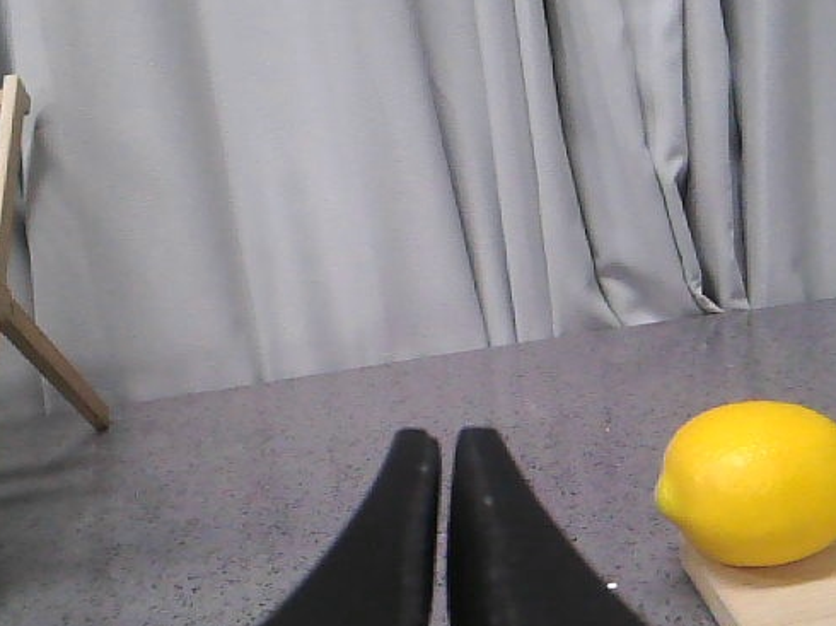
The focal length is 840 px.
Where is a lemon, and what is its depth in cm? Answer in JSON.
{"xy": [763, 481], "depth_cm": 32.7}
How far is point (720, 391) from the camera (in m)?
0.582
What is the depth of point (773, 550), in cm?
33.0
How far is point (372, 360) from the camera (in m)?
0.731
